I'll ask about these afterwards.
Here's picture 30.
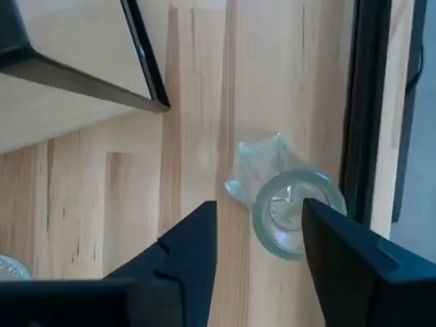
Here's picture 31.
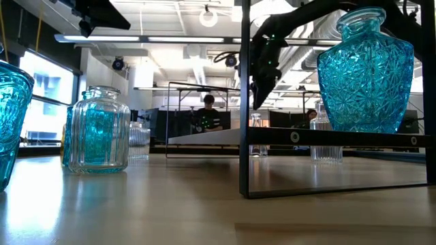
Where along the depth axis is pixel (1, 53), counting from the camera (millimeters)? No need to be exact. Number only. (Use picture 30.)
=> 70
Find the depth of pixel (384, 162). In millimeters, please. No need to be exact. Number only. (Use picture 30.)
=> 234
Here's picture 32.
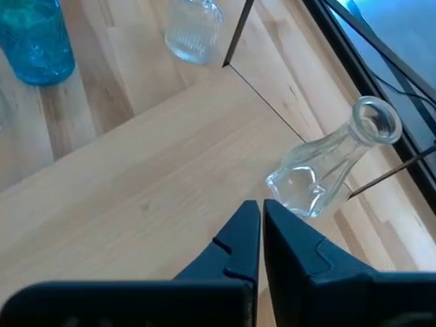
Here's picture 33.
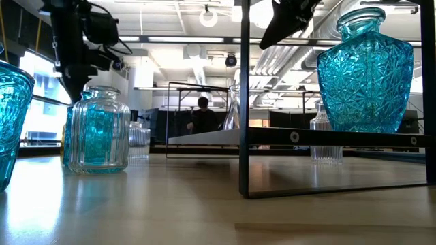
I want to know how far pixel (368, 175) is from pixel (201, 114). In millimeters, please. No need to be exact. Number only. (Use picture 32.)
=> 230
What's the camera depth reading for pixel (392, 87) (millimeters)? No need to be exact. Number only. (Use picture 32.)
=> 1762
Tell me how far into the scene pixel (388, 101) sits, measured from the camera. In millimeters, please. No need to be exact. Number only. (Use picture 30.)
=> 227
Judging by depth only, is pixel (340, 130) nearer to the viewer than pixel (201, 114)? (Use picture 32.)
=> yes
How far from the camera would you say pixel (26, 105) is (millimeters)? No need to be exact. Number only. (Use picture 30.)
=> 205
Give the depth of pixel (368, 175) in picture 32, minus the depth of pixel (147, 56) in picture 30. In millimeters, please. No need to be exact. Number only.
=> 161
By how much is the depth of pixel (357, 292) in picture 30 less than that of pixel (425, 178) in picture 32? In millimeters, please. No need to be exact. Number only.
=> 331
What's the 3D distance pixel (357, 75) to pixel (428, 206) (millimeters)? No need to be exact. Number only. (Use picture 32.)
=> 206
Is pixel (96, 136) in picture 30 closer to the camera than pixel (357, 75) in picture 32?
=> yes
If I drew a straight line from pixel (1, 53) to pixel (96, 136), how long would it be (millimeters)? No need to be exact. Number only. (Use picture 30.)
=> 190
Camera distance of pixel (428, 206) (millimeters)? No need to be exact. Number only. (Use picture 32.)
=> 399
